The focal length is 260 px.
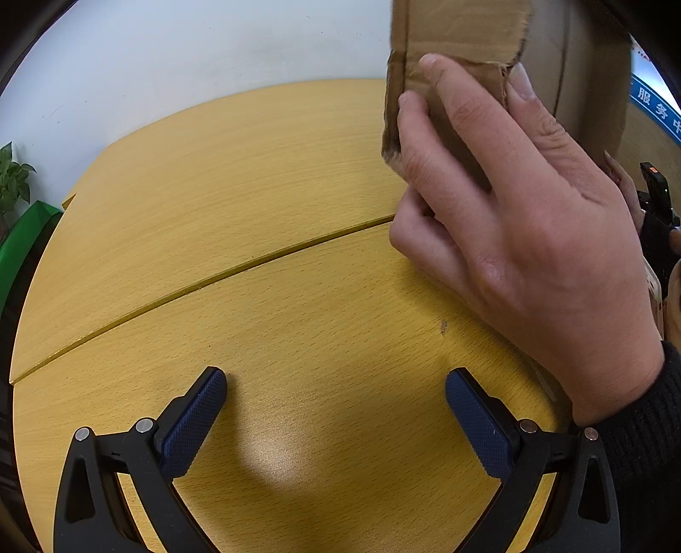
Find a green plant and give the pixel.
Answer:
(13, 182)

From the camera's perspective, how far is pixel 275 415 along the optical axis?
10.4cm

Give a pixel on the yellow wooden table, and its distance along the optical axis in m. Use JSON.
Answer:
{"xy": [255, 179], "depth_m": 0.214}

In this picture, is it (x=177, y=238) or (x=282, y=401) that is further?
(x=177, y=238)

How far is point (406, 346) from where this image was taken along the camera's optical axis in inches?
4.87

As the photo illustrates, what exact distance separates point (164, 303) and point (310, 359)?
0.323ft

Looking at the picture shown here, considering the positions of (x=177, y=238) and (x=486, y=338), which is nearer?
(x=486, y=338)

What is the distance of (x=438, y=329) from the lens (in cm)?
12.9

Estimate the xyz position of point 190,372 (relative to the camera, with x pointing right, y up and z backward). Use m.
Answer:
(-0.074, -0.040, -0.113)

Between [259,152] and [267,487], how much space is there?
29.5 cm

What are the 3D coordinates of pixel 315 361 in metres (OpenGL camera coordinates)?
(-0.010, -0.032, -0.119)

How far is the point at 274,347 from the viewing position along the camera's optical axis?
123mm

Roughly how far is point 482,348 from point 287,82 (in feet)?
3.055

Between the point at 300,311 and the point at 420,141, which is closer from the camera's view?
the point at 420,141

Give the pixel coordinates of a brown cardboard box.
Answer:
[463,33]

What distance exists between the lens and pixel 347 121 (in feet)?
1.050

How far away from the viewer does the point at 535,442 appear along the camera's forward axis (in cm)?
5.2

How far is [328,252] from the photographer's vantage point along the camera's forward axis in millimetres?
160

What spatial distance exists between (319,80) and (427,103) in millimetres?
867

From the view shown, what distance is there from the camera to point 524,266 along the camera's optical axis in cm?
6.6
